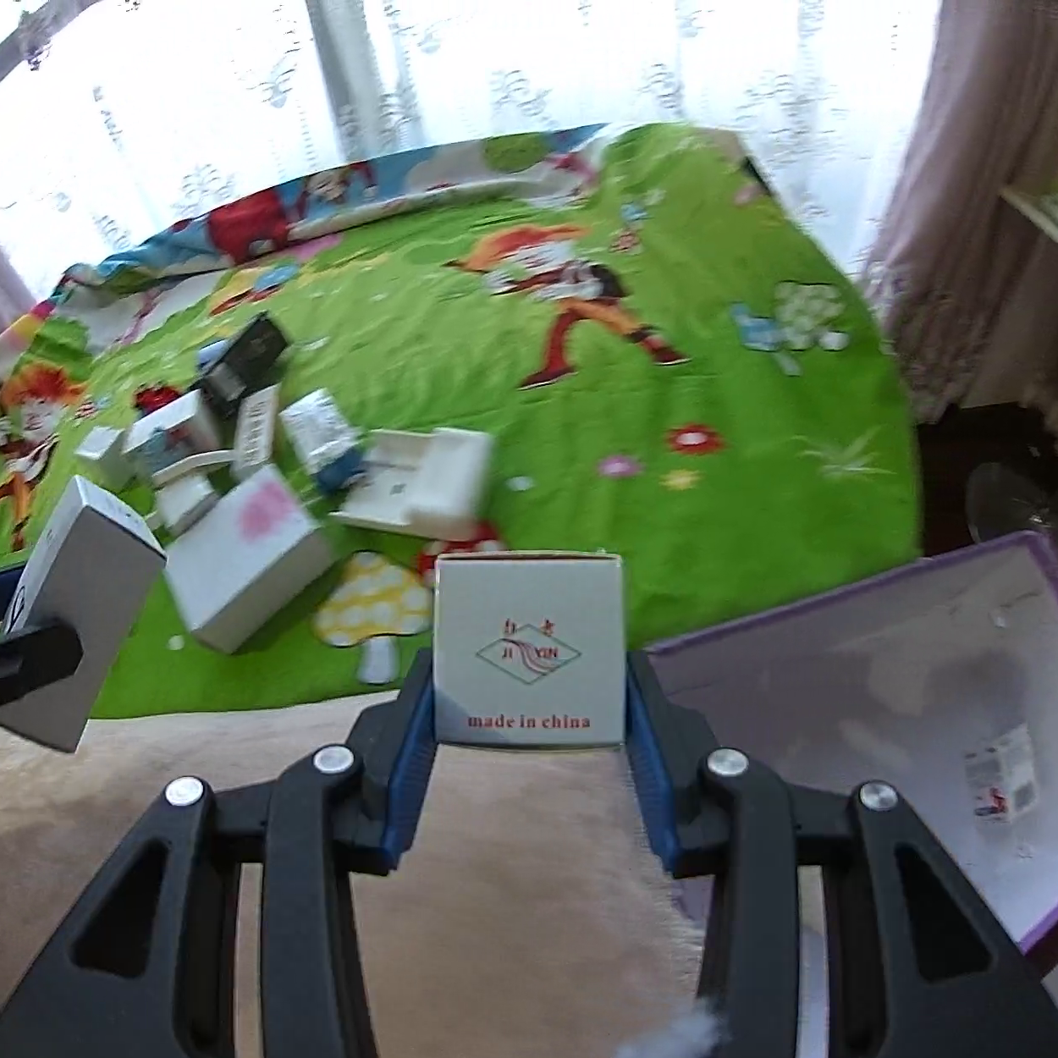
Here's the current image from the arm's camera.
width (the small white box at [527, 643])	40 mm
range to the small white box at [527, 643]	106 mm
